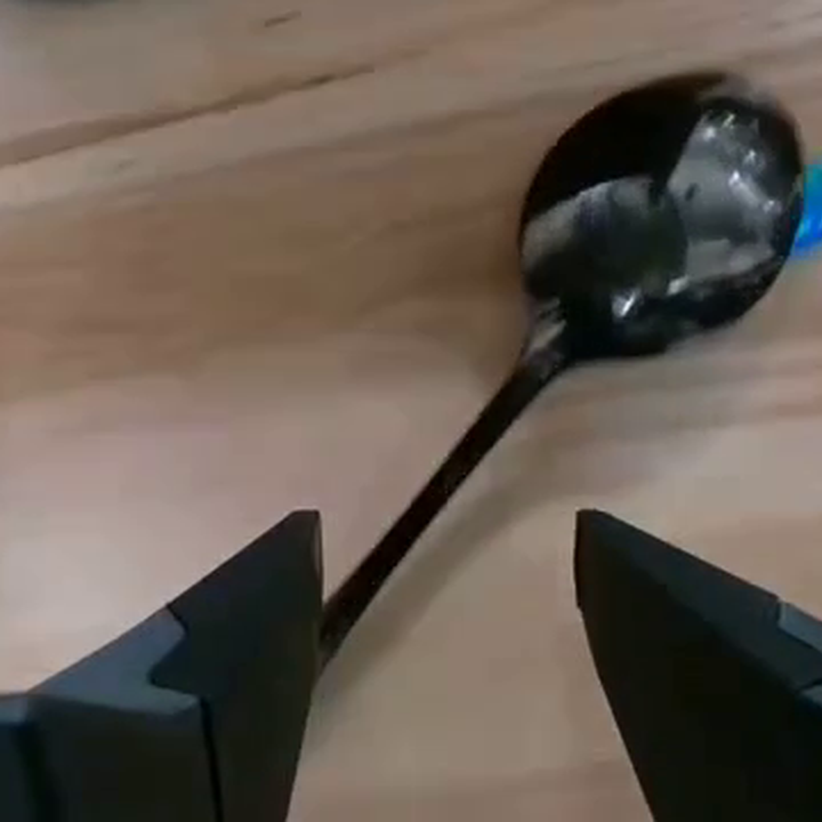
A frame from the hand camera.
Q1. I want to know the distance between the gripper fingertips and the black spoon.
A1. 5.7 cm

